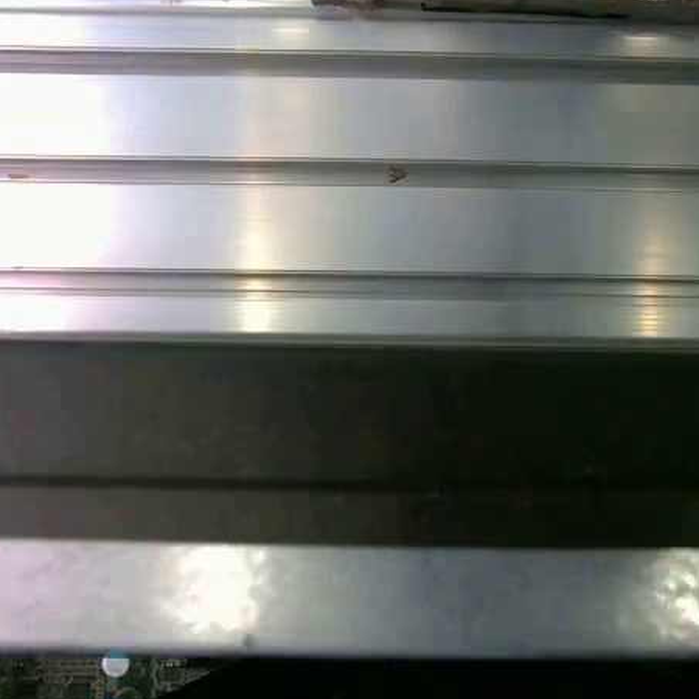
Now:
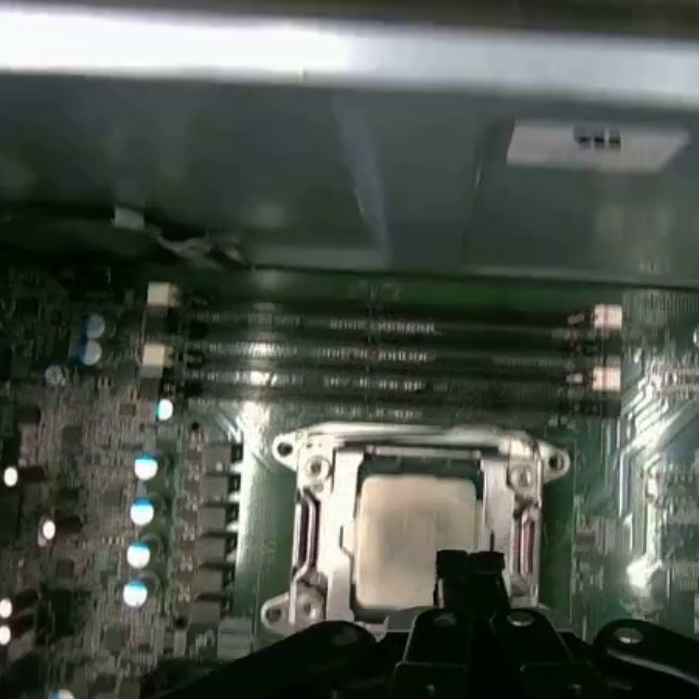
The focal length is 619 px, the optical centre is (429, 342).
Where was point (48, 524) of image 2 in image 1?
out of view
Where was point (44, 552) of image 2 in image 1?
out of view
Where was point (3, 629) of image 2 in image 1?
out of view
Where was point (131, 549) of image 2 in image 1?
out of view
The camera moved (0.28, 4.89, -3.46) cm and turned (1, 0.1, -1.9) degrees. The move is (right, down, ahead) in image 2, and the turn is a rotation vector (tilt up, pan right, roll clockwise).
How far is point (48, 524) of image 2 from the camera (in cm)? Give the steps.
Match in image 1: out of view, so can't triangulate
Depth by eye ≈ 19.8 cm
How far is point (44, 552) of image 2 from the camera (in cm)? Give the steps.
Match in image 1: out of view, so can't triangulate
Depth by eye ≈ 20.8 cm
